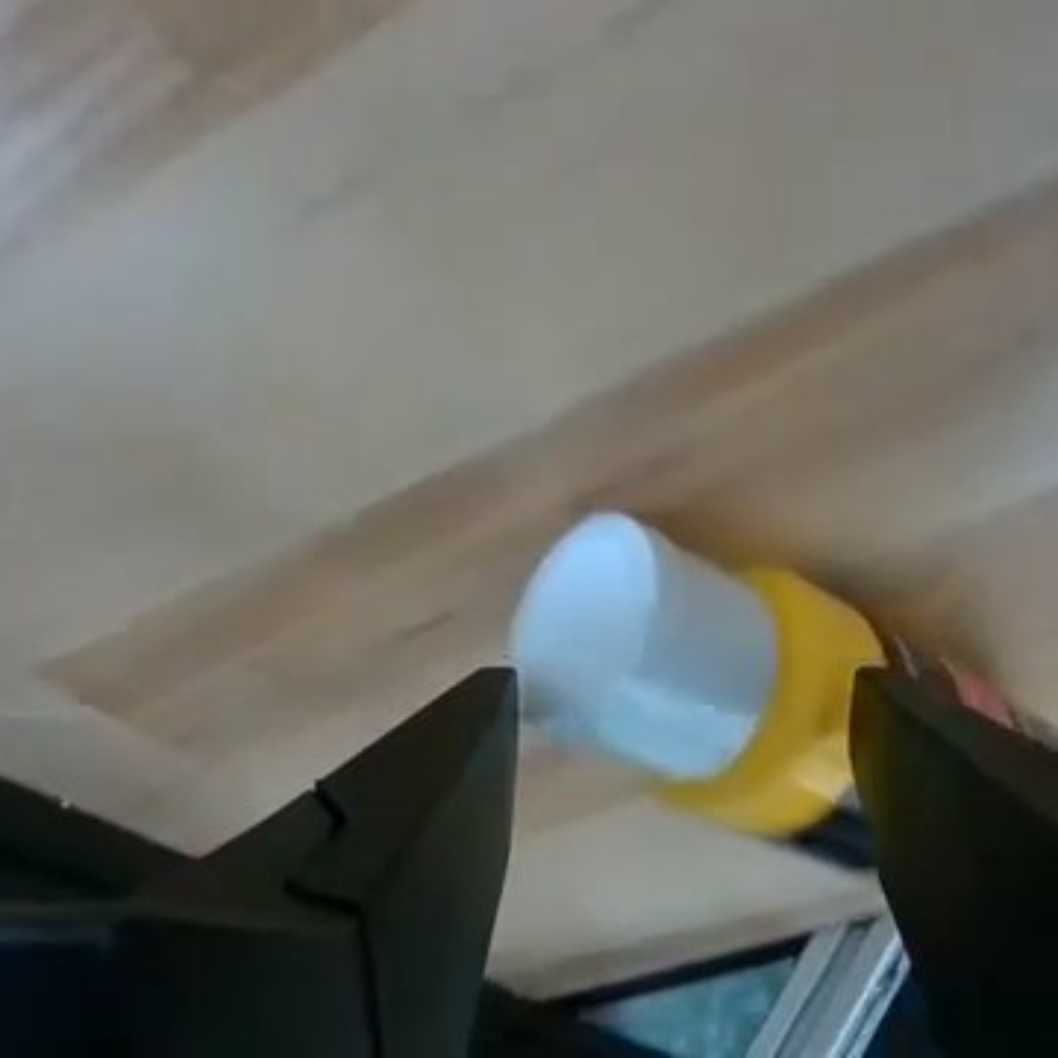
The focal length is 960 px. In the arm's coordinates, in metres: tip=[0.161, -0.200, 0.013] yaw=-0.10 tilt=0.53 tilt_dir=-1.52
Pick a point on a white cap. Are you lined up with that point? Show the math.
White cap: at (645, 648)
Spot straight below the gripper: (692, 704)
Error right in the picture ≈ -0.005 m
Error up in the picture ≈ 0.009 m
Picture right, in the arm's axes = (cos(yaw), sin(yaw)) = (cos(-0.10), sin(-0.10)) = (0.995, -0.100)
Picture up, in the arm's axes = (-sin(yaw), cos(yaw)) = (0.100, 0.995)
Move = error right × picture right + error up × picture up = -0.005 × (0.995, -0.100) + 0.009 × (0.100, 0.995) = (-0.004, 0.009) m
Goal = tip + move = (0.161, -0.200) + (-0.004, 0.009) = (0.157, -0.191) m
Length of the move = √((-0.004)² + 0.009²) = 0.010 m
Lined up (within 0.02 m)? 0.010 < 0.02, so yes
